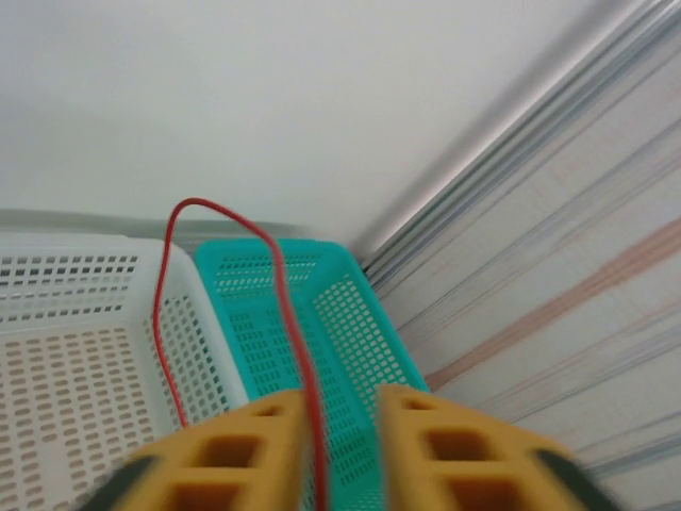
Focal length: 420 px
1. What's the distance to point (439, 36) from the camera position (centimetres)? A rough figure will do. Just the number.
48
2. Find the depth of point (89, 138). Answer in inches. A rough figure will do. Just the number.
15
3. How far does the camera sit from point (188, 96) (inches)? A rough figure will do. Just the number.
15
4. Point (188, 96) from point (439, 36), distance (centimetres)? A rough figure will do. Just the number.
29
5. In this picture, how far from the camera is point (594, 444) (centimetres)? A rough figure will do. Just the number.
62
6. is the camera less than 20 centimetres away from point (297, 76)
No.
